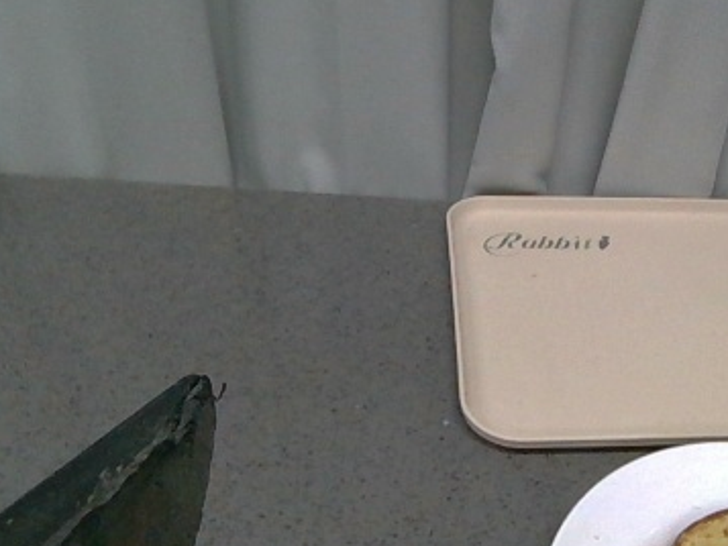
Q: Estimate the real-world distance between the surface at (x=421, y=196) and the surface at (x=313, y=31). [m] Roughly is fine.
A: 0.16 meters
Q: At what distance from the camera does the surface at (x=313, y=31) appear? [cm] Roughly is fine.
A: 62 centimeters
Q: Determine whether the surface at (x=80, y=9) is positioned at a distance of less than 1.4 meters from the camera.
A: yes
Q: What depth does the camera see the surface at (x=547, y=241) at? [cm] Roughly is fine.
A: 63 centimeters
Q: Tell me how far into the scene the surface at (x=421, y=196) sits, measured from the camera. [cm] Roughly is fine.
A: 69 centimeters
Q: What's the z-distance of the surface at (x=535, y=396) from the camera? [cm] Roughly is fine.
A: 49 centimeters
